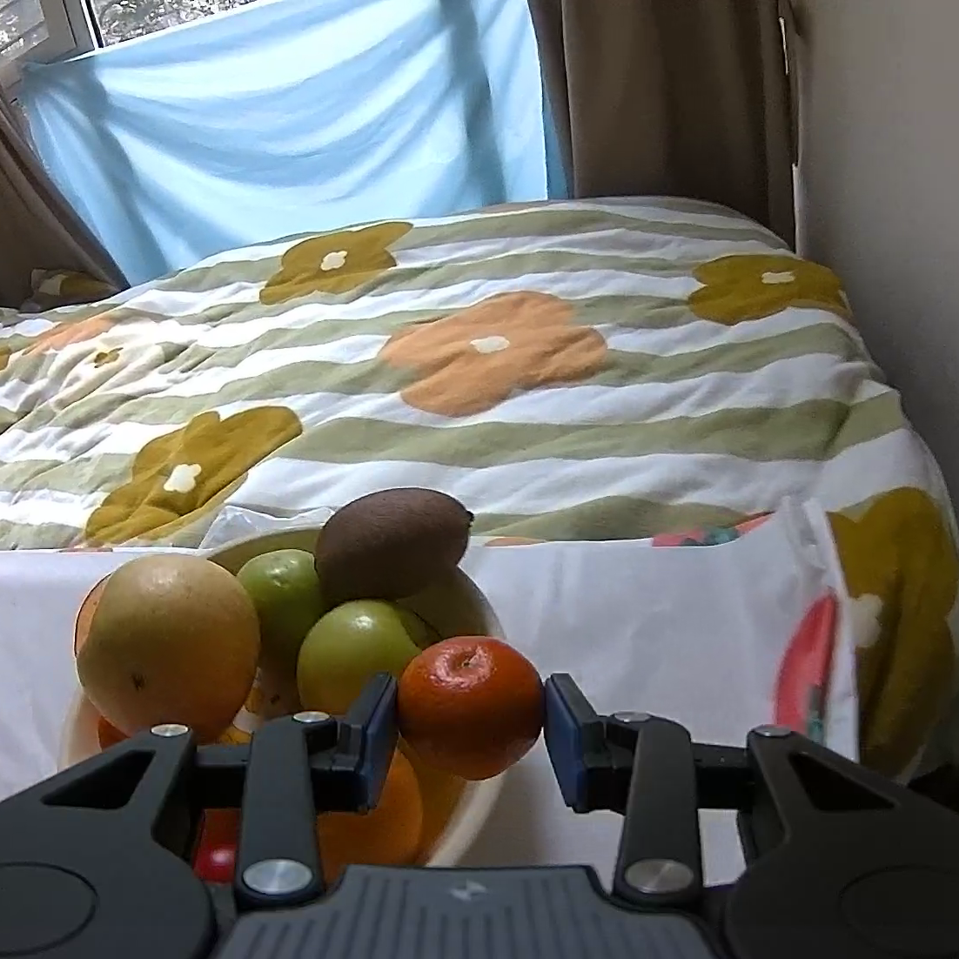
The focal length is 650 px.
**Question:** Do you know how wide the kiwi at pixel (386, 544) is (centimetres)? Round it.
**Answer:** The kiwi at pixel (386, 544): about 4cm.

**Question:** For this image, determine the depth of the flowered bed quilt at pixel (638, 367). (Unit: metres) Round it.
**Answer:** It's 0.73m away.

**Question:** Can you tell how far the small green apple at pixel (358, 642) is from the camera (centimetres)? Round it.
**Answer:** 23cm, roughly.

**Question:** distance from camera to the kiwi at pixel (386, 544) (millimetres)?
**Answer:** That's 251mm.

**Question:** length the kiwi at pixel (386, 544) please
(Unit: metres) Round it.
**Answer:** Around 0.06m, longest side.

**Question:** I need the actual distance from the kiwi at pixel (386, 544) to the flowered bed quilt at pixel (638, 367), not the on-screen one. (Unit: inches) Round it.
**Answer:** It comes to 22in.

